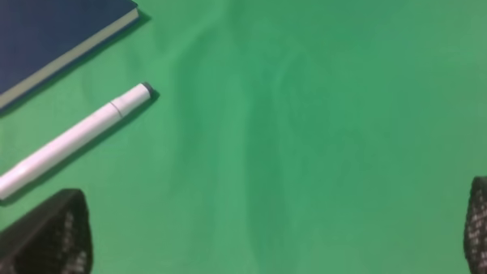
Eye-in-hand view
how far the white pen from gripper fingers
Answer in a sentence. The gap is 32.7 centimeters.
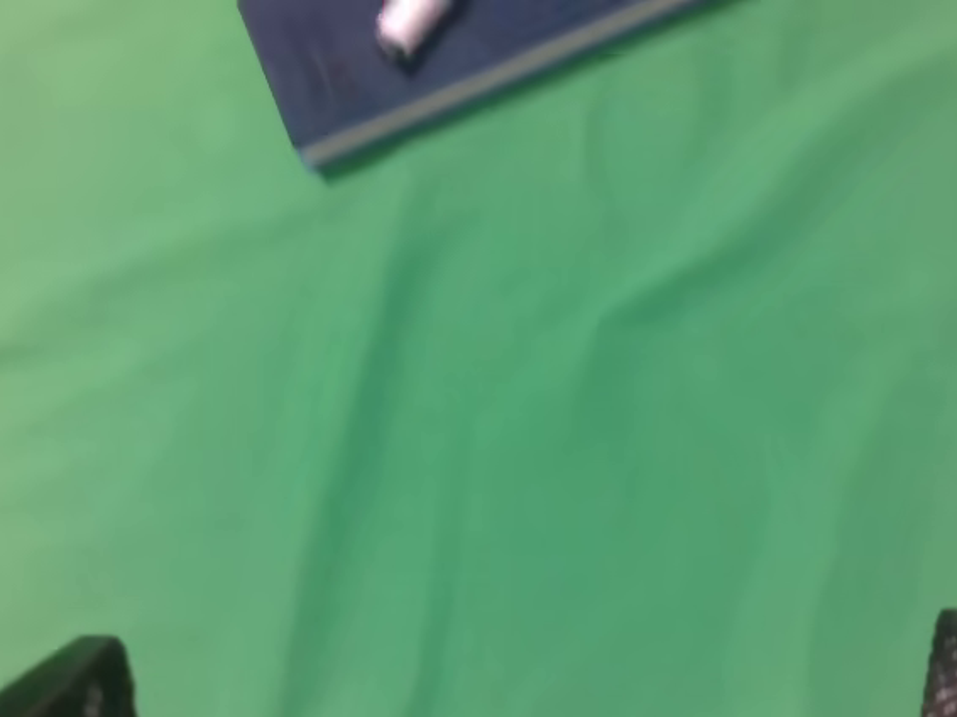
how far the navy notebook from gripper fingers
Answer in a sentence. The gap is 35.1 centimeters.
